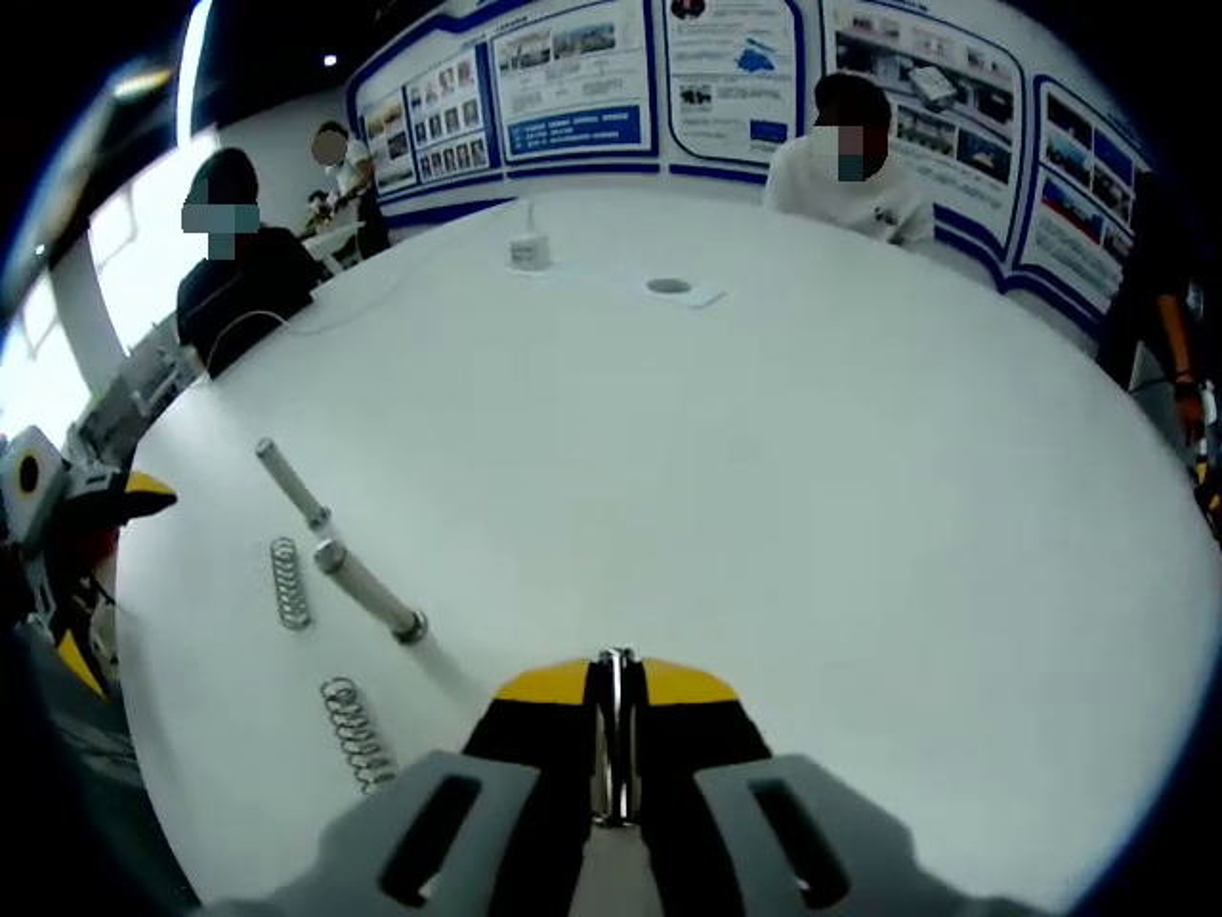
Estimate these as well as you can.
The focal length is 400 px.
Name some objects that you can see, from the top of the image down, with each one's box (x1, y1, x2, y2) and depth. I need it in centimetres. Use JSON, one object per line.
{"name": "silver metal rod", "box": [254, 437, 330, 531], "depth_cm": 17.4}
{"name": "metal coil spring", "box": [269, 537, 311, 630], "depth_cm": 14.2}
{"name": "silver metal rod", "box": [313, 539, 428, 644], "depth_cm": 13.2}
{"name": "metal coil spring", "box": [321, 676, 397, 795], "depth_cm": 10.4}

